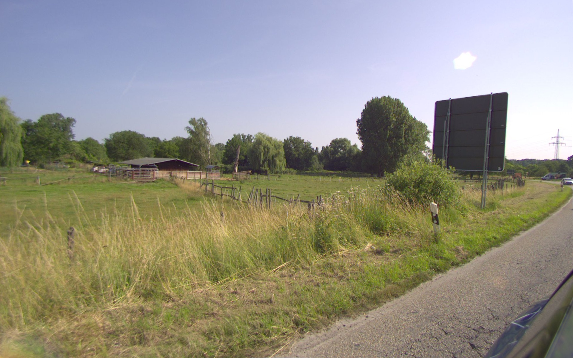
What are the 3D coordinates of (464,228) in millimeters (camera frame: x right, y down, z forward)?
(5587, 1576, 9113)

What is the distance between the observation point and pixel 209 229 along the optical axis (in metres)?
12.6

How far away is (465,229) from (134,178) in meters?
51.6

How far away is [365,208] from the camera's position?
334 inches

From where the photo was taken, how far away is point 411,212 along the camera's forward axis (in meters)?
8.93

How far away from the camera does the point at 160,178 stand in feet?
168

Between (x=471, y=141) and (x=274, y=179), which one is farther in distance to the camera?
(x=274, y=179)

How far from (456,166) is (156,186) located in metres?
37.7

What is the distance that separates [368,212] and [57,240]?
10.9 meters

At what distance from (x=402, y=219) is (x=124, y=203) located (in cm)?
1890

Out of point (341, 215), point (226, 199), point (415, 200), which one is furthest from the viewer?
point (226, 199)

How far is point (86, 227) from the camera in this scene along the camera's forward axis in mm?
13346

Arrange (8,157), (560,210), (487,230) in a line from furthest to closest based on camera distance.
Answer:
(8,157) > (560,210) > (487,230)

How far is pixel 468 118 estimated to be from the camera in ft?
46.9

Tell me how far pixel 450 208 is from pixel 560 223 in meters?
3.28

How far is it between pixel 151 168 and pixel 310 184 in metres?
30.8

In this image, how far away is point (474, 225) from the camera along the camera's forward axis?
9.60 meters

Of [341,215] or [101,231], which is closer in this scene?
[341,215]

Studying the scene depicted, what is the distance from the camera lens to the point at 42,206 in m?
19.2

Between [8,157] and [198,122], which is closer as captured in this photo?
[8,157]

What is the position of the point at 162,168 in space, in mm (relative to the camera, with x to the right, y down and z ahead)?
(-23574, -1345, 58077)

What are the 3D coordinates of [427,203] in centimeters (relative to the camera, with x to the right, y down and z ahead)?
(526, 99, 1077)

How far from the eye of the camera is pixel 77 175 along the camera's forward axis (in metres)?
51.2
